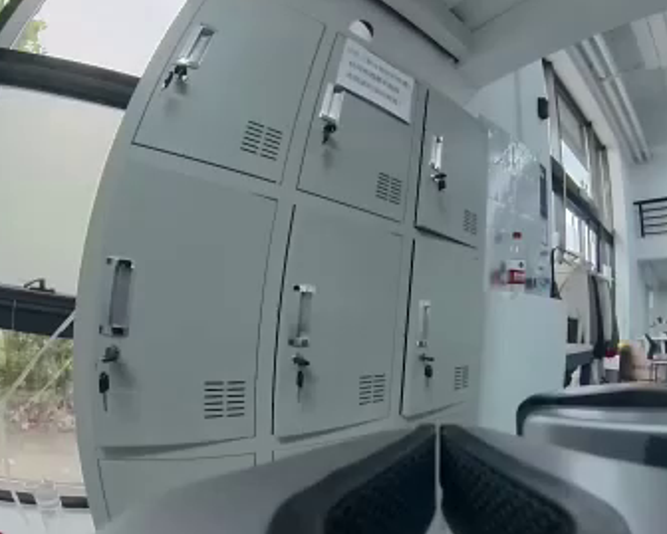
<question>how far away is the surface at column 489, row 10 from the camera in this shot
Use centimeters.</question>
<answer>132.2</answer>
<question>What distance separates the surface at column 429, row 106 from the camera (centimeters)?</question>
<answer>76.5</answer>
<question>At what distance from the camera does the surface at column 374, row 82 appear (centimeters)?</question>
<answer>68.3</answer>
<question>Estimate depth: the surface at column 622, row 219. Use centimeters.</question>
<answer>378.6</answer>
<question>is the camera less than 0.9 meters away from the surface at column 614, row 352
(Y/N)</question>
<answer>N.</answer>
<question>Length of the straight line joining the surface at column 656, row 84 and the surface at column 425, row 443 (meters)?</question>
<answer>6.995</answer>
